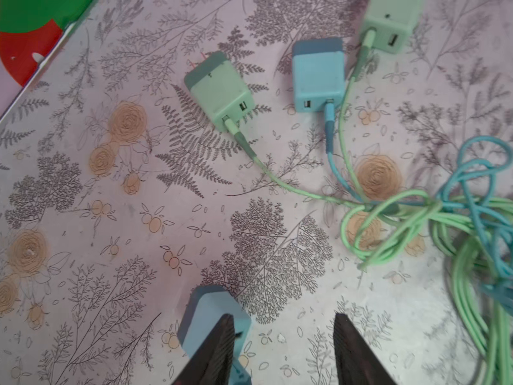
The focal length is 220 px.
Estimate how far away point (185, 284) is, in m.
0.19
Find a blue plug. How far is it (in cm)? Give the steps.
Position in the image: (318, 58)
Endpoints: (293, 76), (344, 73)
Span in pixels = sqrt((344 - 293)^2 + (76 - 73)^2) = 51 px
Physical span ≈ 4.0 cm
Depth = focal length * physical span / span in pixels = 220 * 4.0 / 51 = 17.3 cm
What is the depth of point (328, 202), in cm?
18.2
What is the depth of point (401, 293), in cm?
16.9
